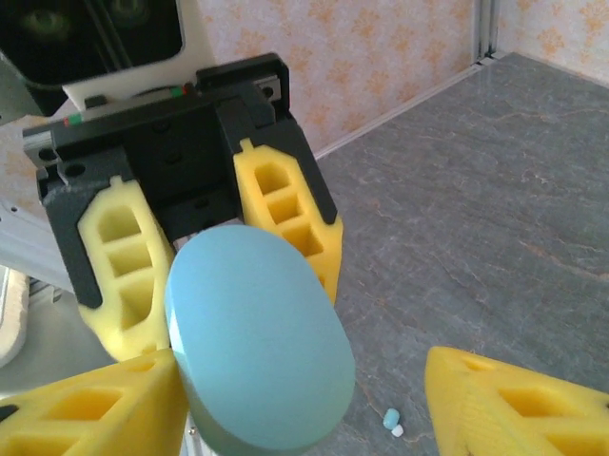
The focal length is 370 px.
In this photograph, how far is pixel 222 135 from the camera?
0.430 feet

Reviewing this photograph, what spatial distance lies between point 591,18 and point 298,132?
721mm

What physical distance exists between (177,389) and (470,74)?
83.2 centimetres

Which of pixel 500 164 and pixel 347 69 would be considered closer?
pixel 500 164

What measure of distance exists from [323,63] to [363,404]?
588 mm

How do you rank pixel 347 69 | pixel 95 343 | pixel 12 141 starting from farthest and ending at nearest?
pixel 347 69 > pixel 95 343 > pixel 12 141

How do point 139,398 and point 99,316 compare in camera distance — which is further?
point 99,316

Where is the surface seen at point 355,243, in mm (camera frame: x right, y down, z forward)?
(72, 29, 575)

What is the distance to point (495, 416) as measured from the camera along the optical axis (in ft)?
0.200

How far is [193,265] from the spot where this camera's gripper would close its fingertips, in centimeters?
3.9

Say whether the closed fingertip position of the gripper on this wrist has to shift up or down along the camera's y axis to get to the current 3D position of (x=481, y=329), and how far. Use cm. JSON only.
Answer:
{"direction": "down", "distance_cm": 8.8}

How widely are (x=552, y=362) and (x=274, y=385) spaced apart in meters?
0.427

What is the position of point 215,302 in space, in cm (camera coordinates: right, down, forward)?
(-2.3, 1.9, 9.1)

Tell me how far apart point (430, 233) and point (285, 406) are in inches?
19.66

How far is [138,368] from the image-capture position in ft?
0.257

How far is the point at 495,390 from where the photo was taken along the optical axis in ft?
0.223

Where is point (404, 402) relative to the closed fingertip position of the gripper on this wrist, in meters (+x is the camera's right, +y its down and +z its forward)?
(0.108, 0.164, 0.321)

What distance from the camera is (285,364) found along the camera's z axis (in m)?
0.084

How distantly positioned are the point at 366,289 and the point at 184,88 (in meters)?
0.430

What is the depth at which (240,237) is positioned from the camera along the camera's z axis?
10.6 centimetres

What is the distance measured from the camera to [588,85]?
63.0 centimetres

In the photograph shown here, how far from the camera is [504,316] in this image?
43.7cm

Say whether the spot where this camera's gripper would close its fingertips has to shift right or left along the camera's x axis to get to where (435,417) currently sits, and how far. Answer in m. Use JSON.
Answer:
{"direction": "right", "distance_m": 0.030}

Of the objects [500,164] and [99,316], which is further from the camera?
[500,164]

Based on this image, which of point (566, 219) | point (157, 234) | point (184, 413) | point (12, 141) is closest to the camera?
point (184, 413)

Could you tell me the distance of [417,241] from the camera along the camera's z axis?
540mm

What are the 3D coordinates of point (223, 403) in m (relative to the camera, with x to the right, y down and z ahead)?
(-0.018, 0.037, 0.076)
